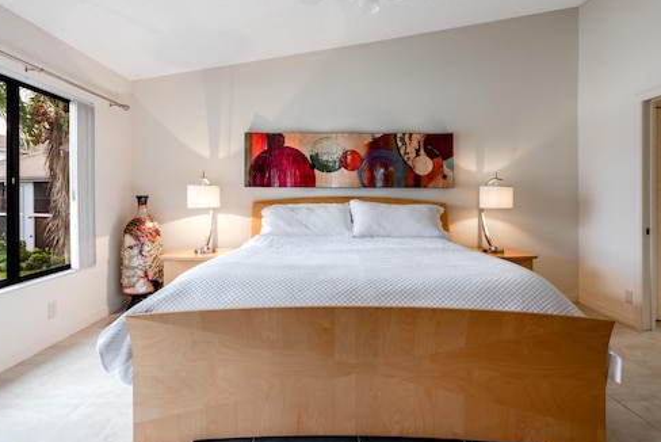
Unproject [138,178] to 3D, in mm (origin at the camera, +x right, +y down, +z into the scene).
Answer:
(-1927, -433, 4068)

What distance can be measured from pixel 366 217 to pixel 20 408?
8.42ft

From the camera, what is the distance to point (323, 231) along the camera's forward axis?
3555 mm

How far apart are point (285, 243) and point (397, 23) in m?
2.23

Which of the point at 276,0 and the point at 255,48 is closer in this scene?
the point at 276,0

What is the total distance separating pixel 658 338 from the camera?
3238 millimetres

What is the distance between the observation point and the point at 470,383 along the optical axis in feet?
5.71

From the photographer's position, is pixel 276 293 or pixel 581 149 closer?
pixel 276 293

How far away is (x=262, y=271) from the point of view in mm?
1996

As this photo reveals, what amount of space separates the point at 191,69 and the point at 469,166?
2.91 m

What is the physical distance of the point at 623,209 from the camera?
11.5ft

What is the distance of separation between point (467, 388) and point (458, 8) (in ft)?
10.4

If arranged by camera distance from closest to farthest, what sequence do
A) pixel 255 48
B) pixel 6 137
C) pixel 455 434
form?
1. pixel 455 434
2. pixel 6 137
3. pixel 255 48

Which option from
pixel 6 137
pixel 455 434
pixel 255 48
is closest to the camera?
pixel 455 434

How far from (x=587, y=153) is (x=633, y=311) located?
1.47 meters

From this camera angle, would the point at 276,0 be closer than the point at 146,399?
No

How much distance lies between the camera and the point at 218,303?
5.91 feet

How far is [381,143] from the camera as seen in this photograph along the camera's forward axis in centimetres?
396

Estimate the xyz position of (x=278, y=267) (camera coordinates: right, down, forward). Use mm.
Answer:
(-267, 235, 2100)

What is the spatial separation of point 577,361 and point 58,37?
3820mm

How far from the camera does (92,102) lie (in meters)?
3.42

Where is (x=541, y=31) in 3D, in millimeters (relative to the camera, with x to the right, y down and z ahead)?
(2082, -1873, 3966)

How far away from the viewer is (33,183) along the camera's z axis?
297 centimetres
